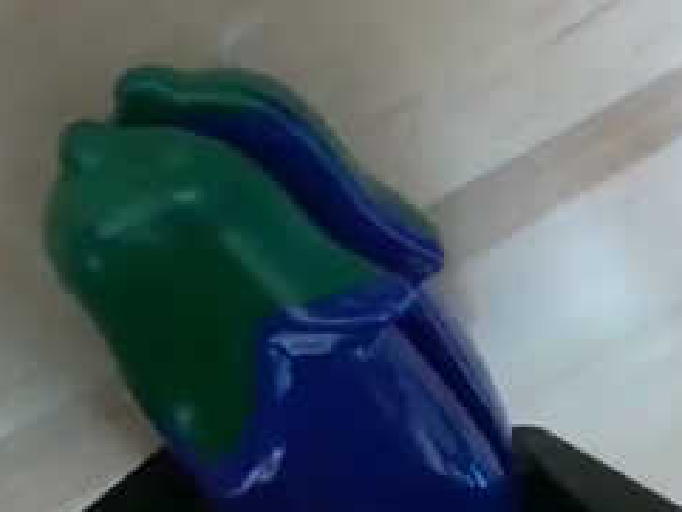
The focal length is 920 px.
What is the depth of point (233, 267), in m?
0.068
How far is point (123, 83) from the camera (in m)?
0.070
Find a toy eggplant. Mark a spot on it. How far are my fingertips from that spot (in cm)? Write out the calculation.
Where the fingertips would meet: pixel (357, 475), depth: about 11.0 cm
Toy eggplant: pixel (247, 258), depth: about 6.8 cm
Ahead = object depth - fingertip depth = 6.8 - 11.0 = -4.2 cm
Right of the fingertips: about -1.2 cm
Down from the fingertips: about -2.3 cm
Total distance = sqrt(ahead^2 + right^2 + down^2) = sqrt((-4.2)^2 + (-1.2)^2 + (-2.3)^2) = 4.9 cm
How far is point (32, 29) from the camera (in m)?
0.067
